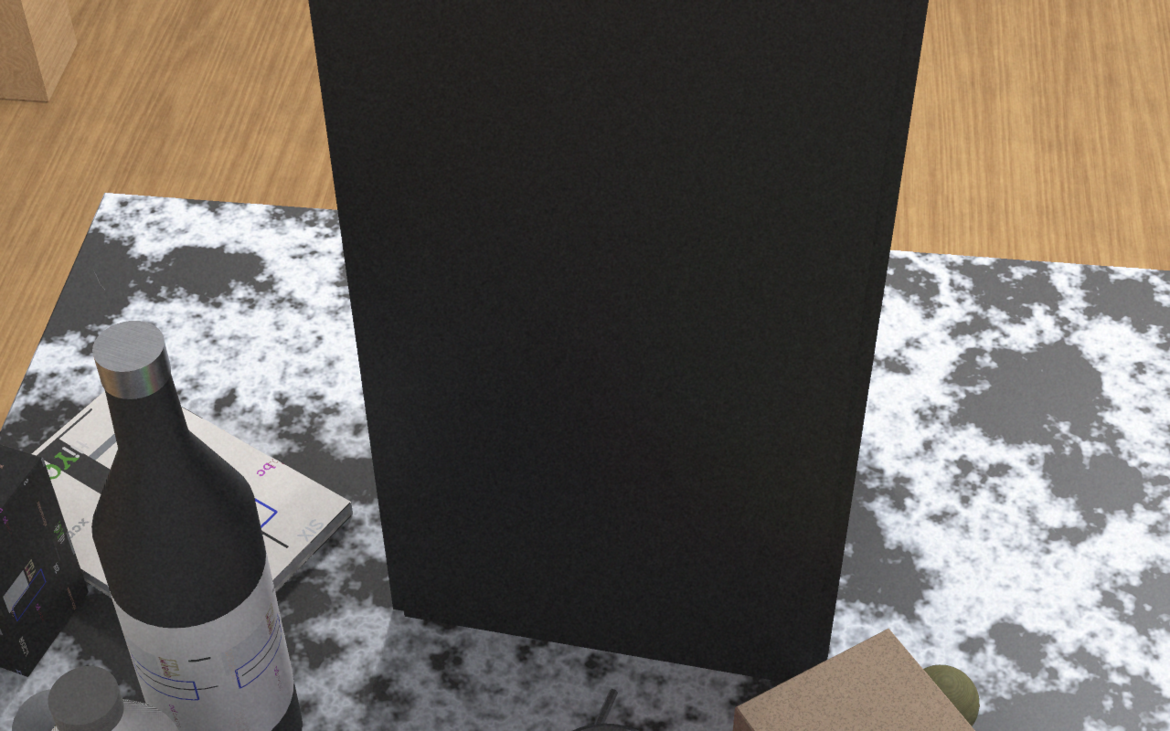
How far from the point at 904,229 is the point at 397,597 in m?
1.50

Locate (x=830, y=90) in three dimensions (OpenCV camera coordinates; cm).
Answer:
(9.6, -10.7, 73.0)

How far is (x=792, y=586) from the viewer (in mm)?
963

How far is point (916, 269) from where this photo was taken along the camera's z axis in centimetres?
125.0

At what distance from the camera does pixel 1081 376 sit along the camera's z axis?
1.18m

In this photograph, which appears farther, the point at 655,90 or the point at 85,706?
the point at 85,706

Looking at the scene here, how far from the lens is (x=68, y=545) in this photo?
3.392ft

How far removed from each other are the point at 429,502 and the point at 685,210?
0.858ft

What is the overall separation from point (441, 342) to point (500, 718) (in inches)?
9.47

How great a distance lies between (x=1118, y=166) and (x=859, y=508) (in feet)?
5.05

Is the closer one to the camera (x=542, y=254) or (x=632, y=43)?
(x=632, y=43)

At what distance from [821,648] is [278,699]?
11.35 inches

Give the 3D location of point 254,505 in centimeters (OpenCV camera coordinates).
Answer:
(-15.5, 6.6, 87.4)

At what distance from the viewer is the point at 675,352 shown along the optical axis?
85.5cm

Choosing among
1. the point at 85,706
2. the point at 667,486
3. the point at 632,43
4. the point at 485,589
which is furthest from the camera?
the point at 485,589

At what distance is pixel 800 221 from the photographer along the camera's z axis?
0.78m

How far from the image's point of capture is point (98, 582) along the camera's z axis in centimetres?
107.0

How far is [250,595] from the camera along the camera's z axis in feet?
2.90

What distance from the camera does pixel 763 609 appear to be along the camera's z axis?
0.98 m

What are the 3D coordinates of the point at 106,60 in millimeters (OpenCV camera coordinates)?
(-686, -437, 2677)

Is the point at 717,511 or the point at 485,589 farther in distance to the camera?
the point at 485,589

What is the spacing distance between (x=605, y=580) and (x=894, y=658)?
0.516 ft

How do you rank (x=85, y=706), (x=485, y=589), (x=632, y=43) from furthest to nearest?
(x=485, y=589) > (x=85, y=706) > (x=632, y=43)
